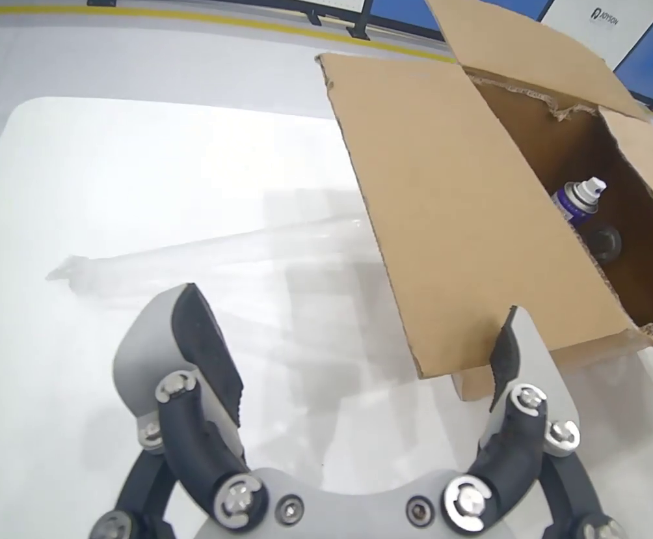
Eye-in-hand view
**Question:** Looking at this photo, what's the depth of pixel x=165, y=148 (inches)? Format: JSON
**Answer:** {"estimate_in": 13.8}

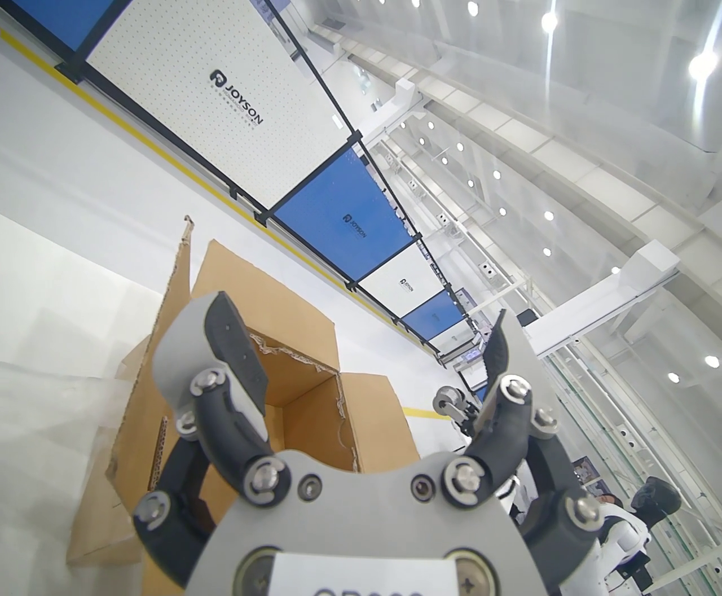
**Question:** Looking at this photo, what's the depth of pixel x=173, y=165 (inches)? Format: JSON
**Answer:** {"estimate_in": 72.2}

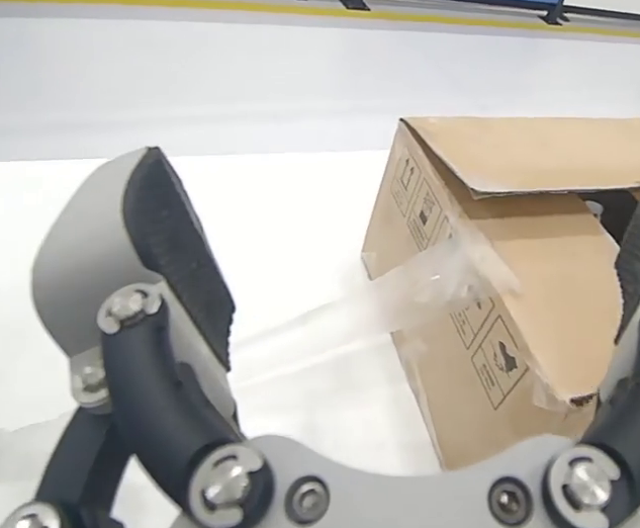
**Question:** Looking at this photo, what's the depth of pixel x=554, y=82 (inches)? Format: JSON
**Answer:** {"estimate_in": 88.4}

